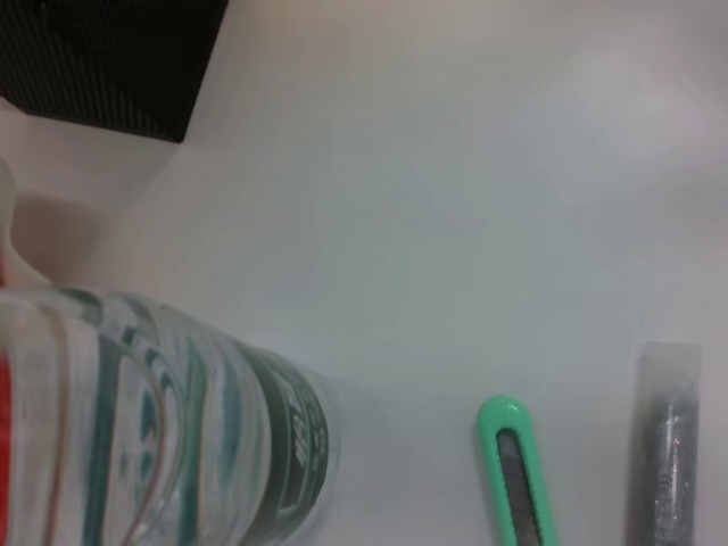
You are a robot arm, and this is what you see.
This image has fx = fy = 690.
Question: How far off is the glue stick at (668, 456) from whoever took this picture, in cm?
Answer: Approximately 20.6 centimeters

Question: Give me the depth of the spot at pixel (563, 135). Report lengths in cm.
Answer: Approximately 23.7 centimeters

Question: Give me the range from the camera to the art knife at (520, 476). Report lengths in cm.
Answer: Approximately 21.0 centimeters

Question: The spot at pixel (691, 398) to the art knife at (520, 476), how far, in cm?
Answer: Approximately 5.6 centimeters

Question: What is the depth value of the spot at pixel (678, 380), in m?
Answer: Approximately 0.211 meters

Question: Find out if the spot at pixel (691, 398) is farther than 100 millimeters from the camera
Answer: Yes

